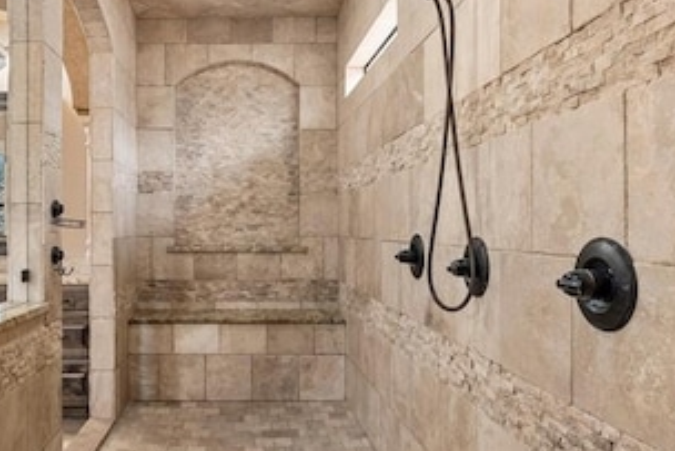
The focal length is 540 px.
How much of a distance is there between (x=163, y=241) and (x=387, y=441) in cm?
228

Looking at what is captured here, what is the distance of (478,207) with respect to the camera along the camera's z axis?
178 centimetres

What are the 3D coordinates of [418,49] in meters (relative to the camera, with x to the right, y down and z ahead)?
(0.30, -0.72, 2.34)

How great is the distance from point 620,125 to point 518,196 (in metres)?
0.38

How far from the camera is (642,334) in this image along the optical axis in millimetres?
1134

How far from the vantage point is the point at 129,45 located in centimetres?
372

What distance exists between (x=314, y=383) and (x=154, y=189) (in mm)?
1882

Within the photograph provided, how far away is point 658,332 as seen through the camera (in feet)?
3.61

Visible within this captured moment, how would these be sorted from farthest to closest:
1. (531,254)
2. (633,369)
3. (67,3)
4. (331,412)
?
(331,412), (67,3), (531,254), (633,369)

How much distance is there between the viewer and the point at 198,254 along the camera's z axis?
13.6 ft

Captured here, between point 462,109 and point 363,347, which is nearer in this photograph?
point 462,109

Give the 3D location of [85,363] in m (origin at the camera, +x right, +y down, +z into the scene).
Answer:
(-1.62, 0.88, 3.21)

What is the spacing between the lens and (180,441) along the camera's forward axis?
9.92ft

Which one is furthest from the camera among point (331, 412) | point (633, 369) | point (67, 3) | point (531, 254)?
point (331, 412)

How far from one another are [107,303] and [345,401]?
69.0 inches

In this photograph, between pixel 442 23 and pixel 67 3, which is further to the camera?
pixel 67 3

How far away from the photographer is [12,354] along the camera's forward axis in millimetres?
1714

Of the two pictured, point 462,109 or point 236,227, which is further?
point 236,227

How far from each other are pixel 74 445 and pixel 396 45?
8.79ft

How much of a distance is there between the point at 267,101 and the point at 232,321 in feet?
5.64

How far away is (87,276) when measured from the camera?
11.5 feet

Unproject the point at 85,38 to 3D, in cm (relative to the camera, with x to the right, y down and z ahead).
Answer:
(-164, -120, 324)

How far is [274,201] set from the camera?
4.25m
